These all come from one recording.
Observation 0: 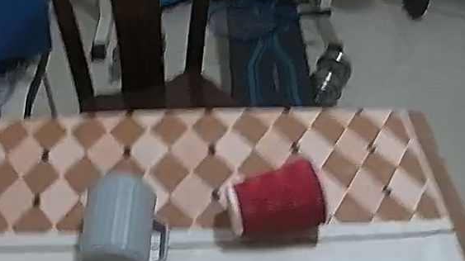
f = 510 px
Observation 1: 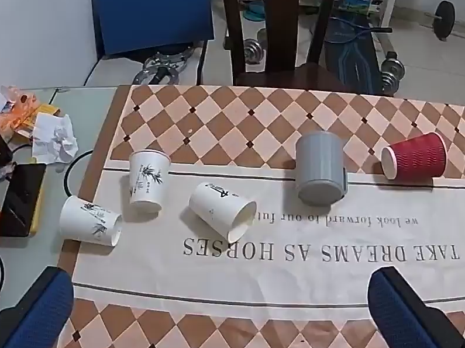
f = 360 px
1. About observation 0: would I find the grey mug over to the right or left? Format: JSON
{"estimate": "left"}
